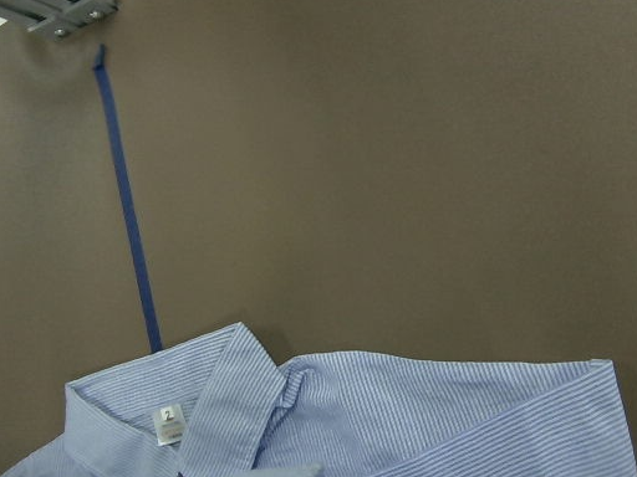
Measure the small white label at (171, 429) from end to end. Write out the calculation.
Actual size ≈ 2.4 cm
Edge pixels: (166, 407), (174, 442)
Size in pixels = √((174 - 166)² + (442 - 407)²) = 36 px
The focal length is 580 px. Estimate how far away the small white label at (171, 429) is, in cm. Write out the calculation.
Depth = focal length · actual size / size in pixels = 580 · 2.4 / 36 = 38.7 cm
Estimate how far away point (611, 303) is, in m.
0.289
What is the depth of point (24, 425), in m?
0.442
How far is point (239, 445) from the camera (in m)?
0.361
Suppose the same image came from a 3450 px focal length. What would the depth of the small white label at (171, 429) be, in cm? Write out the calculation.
Depth = focal length · actual size / size in pixels = 3450 · 2.4 / 36 = 230.0 cm
